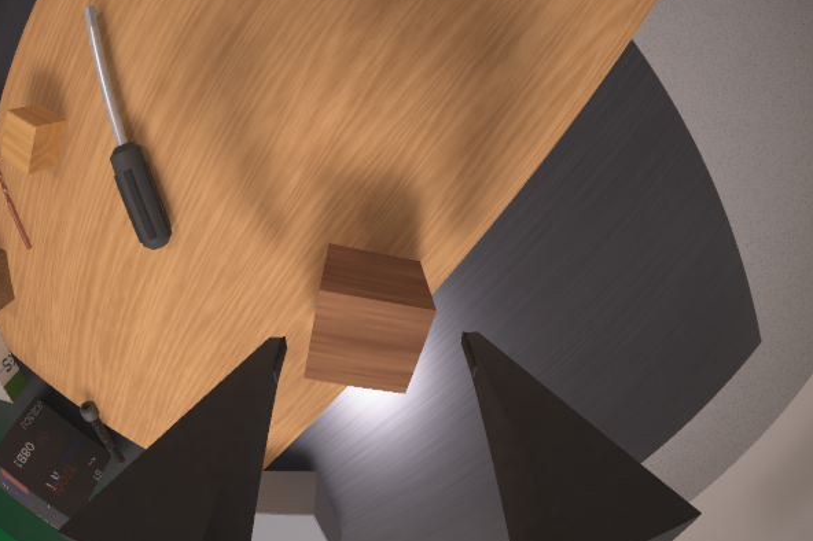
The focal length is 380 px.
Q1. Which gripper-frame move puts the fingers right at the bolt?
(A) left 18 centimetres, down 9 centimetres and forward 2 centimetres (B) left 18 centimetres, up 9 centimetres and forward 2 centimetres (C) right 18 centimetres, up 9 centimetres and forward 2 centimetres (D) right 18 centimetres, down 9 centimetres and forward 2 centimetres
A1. (A)

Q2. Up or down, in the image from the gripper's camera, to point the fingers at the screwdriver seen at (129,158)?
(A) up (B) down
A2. (A)

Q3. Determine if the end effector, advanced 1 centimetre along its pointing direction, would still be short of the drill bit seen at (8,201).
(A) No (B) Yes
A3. (B)

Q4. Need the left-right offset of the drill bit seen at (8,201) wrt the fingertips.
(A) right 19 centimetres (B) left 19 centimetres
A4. (B)

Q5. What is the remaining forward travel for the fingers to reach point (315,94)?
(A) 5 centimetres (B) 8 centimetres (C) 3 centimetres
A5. (C)

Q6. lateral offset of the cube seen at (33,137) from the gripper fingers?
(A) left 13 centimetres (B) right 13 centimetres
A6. (A)

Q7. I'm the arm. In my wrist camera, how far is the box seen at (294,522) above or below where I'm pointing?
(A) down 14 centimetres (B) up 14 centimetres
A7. (A)

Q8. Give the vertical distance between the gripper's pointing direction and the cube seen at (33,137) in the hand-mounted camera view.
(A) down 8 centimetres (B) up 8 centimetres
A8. (B)

